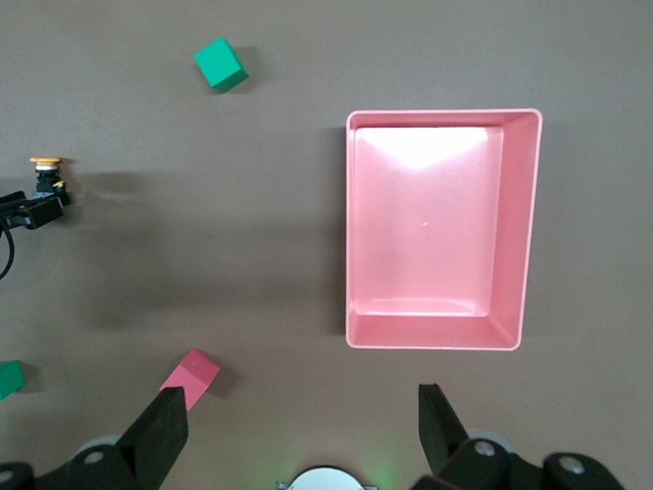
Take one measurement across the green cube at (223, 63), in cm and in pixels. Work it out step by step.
True size ≈ 5.1 cm
Edge pixels: (205, 76), (236, 56)
Apparent size = √((236 - 205)² + (76 - 56)²) = 37 px
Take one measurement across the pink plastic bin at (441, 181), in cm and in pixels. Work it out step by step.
True size ≈ 26.0 cm
Edge pixels: (347, 228), (531, 229)
Apparent size = √((531 - 347)² + (229 - 228)²) = 184 px
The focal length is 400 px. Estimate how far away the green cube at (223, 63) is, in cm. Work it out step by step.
Distance from the camera = focal length × true size / apparent size = 400 × 5.1 / 37 = 55.1 cm
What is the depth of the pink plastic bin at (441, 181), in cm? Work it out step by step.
Distance from the camera = focal length × true size / apparent size = 400 × 26.0 / 184 = 56.5 cm
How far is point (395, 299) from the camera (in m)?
0.65
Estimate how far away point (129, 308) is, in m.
0.68
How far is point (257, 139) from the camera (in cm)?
60.8
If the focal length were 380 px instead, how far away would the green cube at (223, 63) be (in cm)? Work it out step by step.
Distance from the camera = focal length × true size / apparent size = 380 × 5.1 / 37 = 52.4 cm
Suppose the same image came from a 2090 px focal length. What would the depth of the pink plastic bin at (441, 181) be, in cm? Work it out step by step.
Distance from the camera = focal length × true size / apparent size = 2090 × 26.0 / 184 = 295.3 cm
